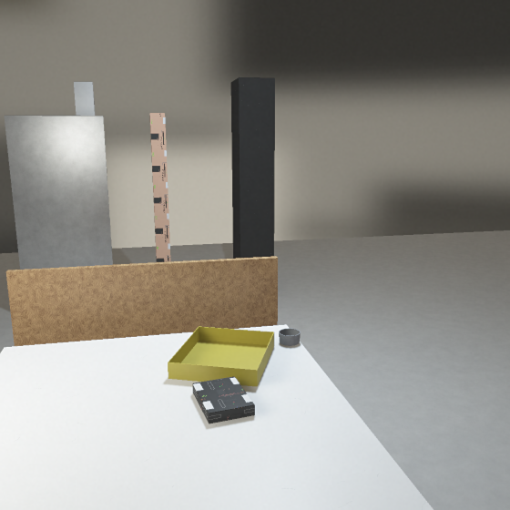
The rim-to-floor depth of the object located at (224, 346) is 34mm.
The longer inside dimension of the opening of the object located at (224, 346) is 206mm.
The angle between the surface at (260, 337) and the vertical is 0°.
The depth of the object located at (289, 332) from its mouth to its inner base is 23mm.
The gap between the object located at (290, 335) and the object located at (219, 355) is 18mm.
